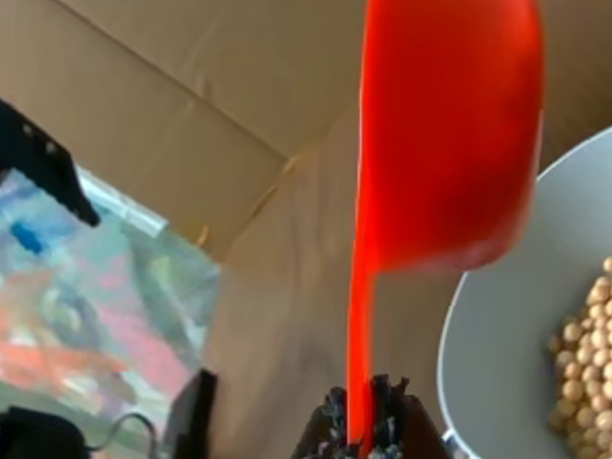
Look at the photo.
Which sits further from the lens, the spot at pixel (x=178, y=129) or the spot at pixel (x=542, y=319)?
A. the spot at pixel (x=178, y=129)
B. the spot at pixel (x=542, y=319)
A

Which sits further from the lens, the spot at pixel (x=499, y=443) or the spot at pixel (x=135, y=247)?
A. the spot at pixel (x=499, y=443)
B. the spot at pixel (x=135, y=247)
B

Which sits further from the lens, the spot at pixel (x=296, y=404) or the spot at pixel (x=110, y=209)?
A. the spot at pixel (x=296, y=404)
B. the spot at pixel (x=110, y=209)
B

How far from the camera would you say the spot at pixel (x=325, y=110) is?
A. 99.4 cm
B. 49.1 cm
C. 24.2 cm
A

